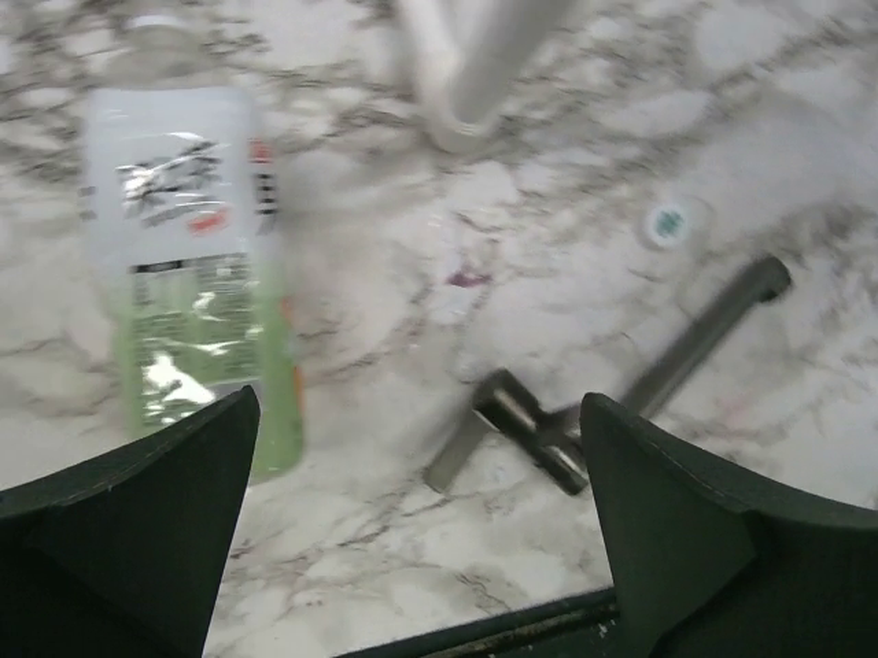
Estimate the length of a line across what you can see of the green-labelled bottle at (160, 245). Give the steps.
Actual span ≈ 7.6 cm
Edges: (89, 255), (274, 231)
Apparent span = √((274 − 89)² + (255 − 231)²) = 187 px
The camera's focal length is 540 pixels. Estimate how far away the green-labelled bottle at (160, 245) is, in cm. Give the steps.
Distance = focal length × actual span / apparent span = 540 × 7.6 / 187 = 21.9 cm
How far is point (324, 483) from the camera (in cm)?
31.1
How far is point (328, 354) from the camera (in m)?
0.307
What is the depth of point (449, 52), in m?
0.280
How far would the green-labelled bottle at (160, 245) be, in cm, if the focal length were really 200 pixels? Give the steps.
Distance = focal length × actual span / apparent span = 200 × 7.6 / 187 = 8.1 cm
